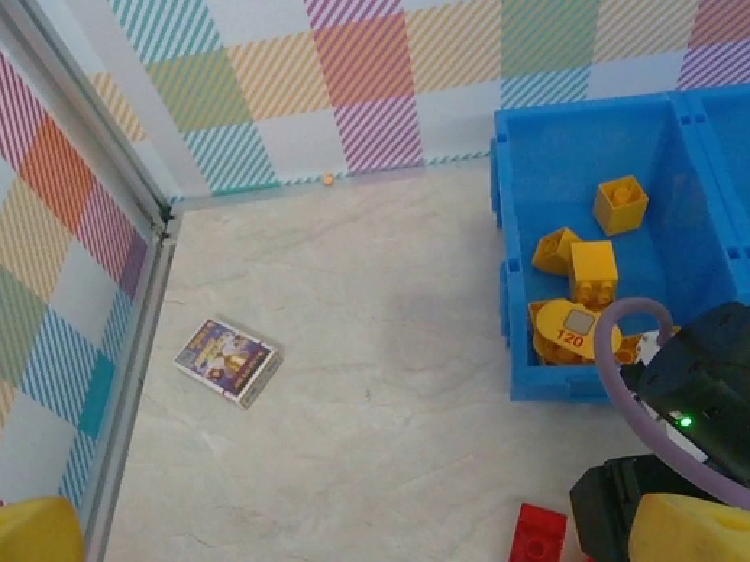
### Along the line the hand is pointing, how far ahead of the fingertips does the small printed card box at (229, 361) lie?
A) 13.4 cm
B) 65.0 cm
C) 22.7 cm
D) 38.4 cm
D

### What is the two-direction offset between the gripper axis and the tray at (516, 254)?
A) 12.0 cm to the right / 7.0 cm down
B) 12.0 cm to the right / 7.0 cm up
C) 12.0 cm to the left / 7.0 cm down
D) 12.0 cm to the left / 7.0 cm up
A

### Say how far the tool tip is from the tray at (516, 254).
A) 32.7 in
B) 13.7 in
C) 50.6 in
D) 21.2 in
B

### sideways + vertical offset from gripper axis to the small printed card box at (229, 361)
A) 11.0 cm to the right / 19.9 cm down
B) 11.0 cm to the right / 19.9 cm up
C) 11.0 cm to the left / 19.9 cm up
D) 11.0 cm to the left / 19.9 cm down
D

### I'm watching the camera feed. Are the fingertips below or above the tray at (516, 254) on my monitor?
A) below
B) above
A

